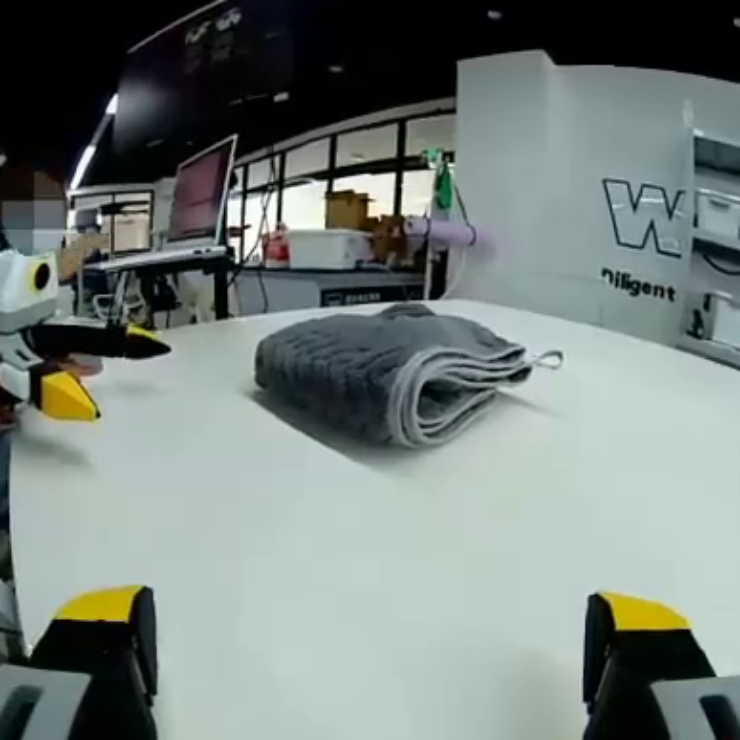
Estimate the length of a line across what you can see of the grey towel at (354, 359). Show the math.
Physical span ≈ 19.1 cm
Endpoints: (272, 333), (488, 402)
Span in the image = √((488 - 272)² + (402 - 333)²) = 227 px
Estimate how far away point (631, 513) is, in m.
0.20
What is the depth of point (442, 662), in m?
0.12
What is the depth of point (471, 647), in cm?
12.6
